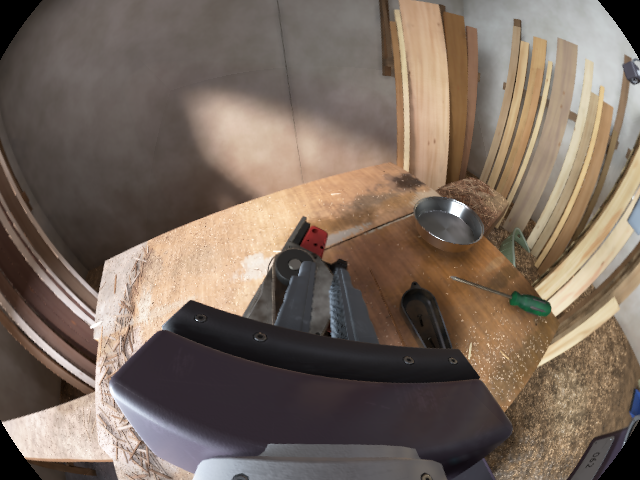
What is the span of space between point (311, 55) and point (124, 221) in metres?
2.085

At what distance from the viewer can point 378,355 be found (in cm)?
6.5

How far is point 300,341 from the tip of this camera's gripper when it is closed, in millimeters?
118

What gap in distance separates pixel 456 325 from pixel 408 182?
1.309 ft

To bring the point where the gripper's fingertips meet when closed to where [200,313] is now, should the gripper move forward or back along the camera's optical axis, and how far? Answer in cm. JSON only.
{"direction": "back", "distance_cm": 11.9}

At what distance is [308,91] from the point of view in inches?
55.57

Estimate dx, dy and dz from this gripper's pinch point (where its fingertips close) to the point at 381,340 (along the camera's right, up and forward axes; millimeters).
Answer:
(81, -105, 89)

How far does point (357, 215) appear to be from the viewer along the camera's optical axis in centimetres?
46.4

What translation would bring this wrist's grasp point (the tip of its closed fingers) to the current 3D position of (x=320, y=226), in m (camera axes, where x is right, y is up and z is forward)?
(-0.001, 0.059, 0.266)

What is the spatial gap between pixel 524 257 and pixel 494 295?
5.203 feet

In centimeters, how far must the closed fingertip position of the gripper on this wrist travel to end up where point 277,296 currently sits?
6.2

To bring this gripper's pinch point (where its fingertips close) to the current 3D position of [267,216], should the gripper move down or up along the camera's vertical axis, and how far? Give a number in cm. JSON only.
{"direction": "up", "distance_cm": 8.5}

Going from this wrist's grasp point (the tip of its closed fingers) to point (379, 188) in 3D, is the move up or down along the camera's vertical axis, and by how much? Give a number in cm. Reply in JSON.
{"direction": "up", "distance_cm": 16.2}

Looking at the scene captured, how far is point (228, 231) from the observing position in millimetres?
465

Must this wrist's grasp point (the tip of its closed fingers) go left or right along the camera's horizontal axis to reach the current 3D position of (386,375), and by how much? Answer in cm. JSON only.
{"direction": "right", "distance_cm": 1.8}

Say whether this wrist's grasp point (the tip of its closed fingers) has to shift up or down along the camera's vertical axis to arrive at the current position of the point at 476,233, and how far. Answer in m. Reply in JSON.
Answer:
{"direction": "up", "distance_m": 0.045}

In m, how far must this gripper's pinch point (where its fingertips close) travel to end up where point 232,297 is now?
0.227

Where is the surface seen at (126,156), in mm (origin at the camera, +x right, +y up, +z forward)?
(-1485, 641, 1151)

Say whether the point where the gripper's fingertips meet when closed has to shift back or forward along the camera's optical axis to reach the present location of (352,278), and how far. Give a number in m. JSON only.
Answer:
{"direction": "forward", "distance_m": 0.169}

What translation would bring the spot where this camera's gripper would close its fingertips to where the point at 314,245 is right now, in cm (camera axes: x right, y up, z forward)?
(-1.0, 2.5, 10.5)
